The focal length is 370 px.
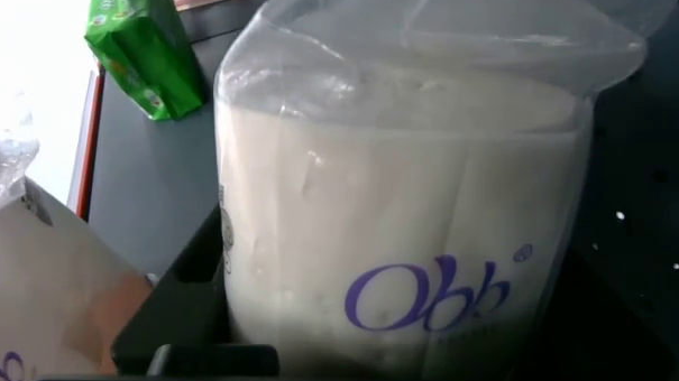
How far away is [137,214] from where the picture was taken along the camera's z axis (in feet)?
1.116

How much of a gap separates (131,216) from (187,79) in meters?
0.160

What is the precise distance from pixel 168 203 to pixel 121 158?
103 millimetres

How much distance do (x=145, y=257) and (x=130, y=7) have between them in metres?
0.245

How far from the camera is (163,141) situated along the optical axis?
408 mm

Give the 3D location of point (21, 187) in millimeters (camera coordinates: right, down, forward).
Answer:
(-122, -1, 139)

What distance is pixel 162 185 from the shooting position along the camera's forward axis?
363 mm

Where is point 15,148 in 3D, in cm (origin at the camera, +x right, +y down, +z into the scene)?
(-13.0, -1.7, 14.5)

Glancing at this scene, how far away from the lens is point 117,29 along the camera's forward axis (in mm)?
335

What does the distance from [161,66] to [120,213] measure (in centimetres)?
15.5

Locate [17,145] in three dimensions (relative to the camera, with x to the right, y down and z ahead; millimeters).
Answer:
(-129, -18, 145)

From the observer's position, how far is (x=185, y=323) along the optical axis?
0.242 ft

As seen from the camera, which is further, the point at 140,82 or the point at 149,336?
the point at 140,82

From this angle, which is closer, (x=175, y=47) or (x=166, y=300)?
(x=166, y=300)

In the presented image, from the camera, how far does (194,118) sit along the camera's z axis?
431mm

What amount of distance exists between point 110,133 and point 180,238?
0.203m

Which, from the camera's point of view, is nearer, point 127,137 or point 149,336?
point 149,336

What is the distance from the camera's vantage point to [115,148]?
0.407 metres

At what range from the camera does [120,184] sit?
1.208ft

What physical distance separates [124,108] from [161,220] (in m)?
0.214

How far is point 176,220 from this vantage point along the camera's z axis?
13.04 inches
